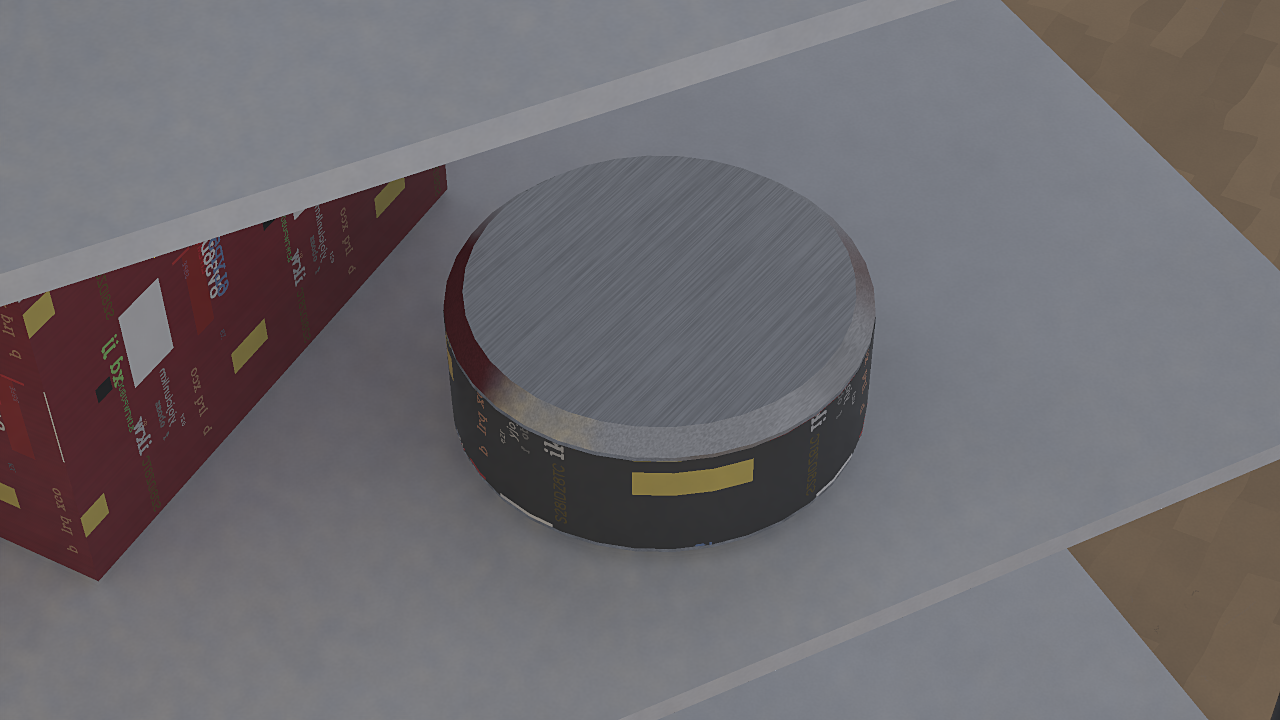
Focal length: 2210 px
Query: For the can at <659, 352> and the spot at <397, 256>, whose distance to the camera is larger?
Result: spot at <397, 256>
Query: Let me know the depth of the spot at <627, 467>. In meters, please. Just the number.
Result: 0.409
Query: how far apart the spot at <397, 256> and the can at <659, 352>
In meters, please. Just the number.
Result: 0.094
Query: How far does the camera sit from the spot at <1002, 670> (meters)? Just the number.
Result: 0.591
